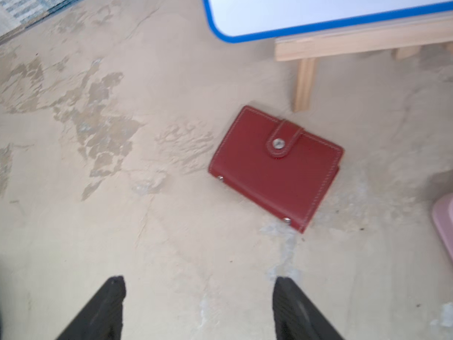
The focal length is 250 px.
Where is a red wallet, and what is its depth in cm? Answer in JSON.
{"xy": [272, 160], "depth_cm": 23.9}
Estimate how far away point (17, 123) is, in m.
0.419
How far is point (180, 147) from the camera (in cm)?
29.8
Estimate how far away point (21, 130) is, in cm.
41.0
